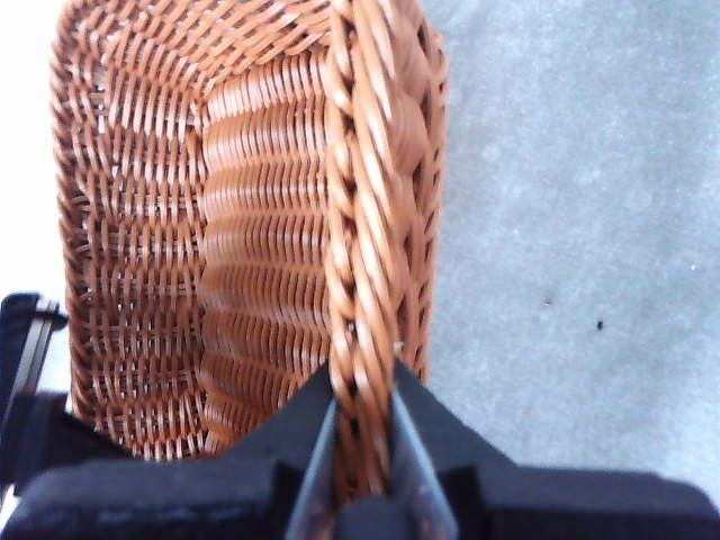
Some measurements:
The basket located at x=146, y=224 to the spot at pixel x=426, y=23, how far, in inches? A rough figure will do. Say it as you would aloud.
seven inches
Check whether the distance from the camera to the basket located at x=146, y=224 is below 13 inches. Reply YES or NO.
YES
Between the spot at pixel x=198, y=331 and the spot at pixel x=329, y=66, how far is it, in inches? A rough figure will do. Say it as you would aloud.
seven inches
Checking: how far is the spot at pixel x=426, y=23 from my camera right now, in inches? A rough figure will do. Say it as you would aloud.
five inches
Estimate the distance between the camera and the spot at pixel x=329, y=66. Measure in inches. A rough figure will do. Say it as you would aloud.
four inches
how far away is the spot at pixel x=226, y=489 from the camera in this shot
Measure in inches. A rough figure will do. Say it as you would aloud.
two inches
